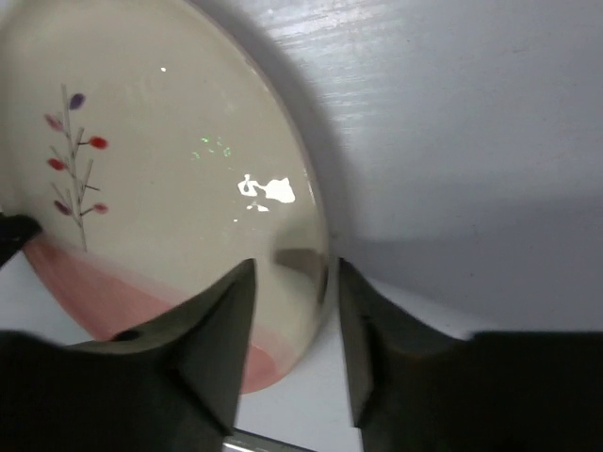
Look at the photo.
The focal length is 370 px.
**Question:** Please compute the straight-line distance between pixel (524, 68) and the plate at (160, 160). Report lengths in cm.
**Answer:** 14.2 centimetres

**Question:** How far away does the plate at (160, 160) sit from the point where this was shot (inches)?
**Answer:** 6.5 inches

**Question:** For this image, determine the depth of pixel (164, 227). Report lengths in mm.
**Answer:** 181 millimetres

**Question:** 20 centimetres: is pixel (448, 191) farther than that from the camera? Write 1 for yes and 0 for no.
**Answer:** 0

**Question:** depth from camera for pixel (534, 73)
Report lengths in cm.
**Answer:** 10.5 centimetres

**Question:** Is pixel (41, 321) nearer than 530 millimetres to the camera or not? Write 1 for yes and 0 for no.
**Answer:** 1

